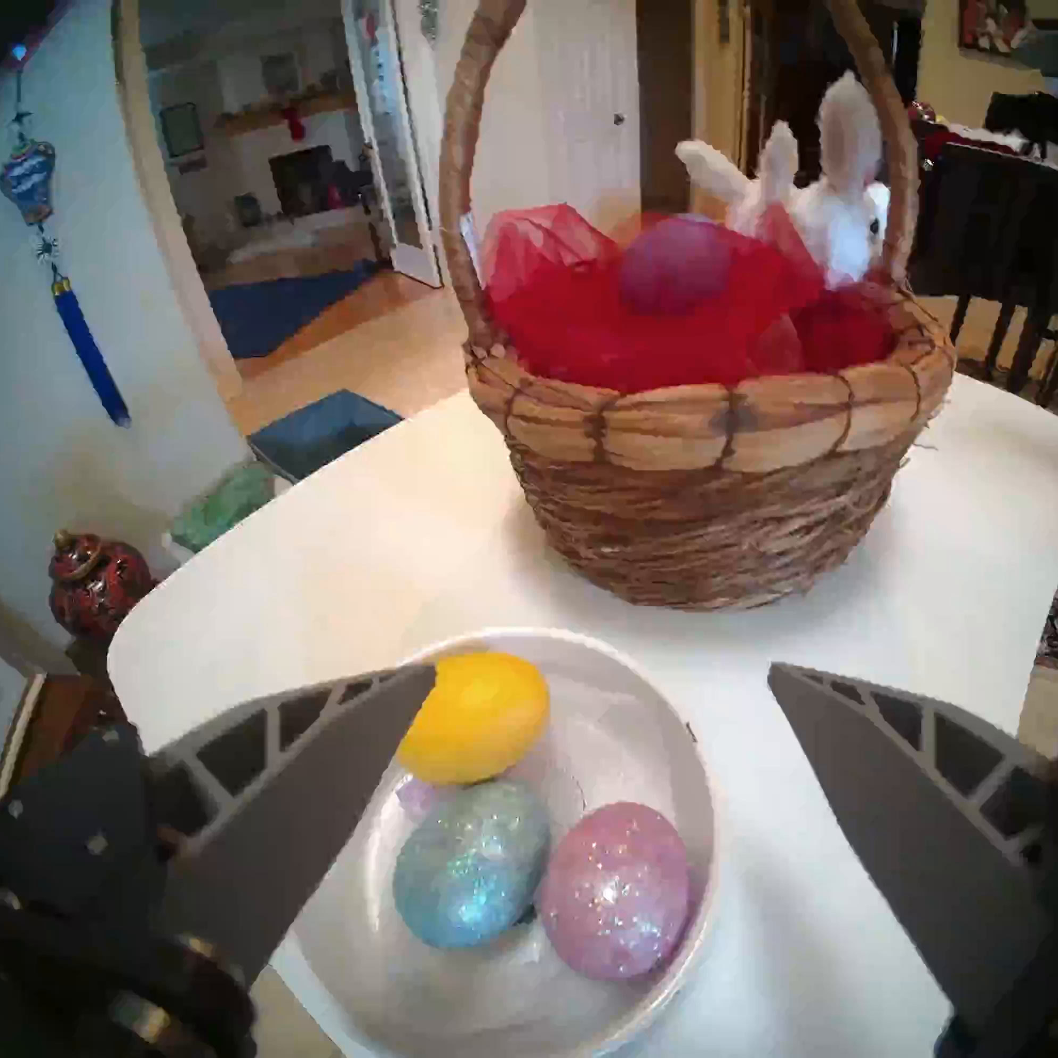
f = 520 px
Which one is more in the foreground, the pink glitter egg at x=611, y=890 or the yellow egg at x=474, y=716? -> The pink glitter egg
Do you know how wide the pink glitter egg at x=611, y=890 is? -> 4.0 cm
At what distance from the camera does the blue glitter egg at x=470, y=865 appear? -> 13.4 cm
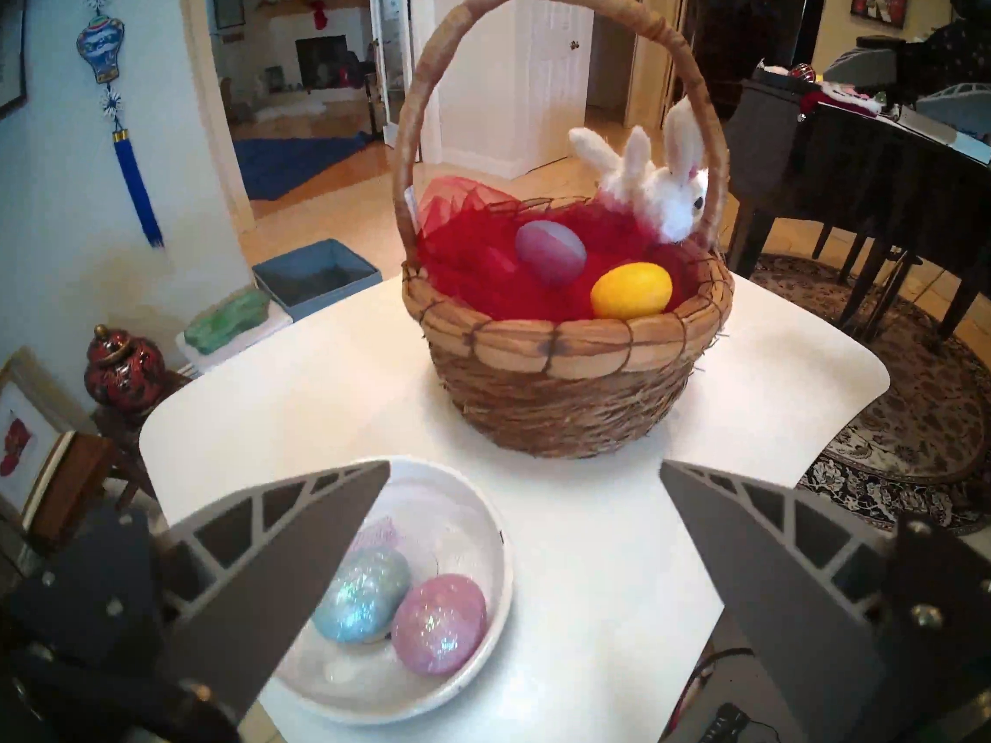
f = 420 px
Which one is more in the foreground, the yellow egg at x=630, y=288 or the glittery pink egg at x=439, y=622? -> The glittery pink egg
Do you know how wide the purple egg at x=550, y=252 is? -> 5.0 cm
At what distance from the camera does the purple egg at x=550, y=252 appear? -> 27.0 cm
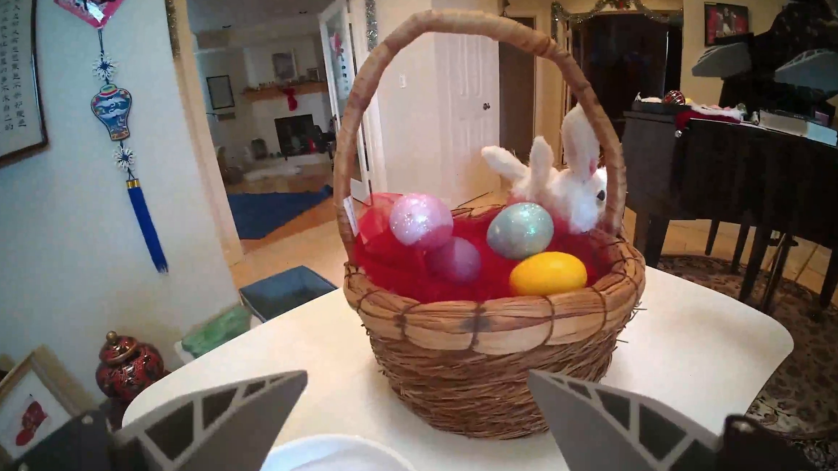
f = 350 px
At what distance from the camera does the purple egg appear? -> 25.9 cm
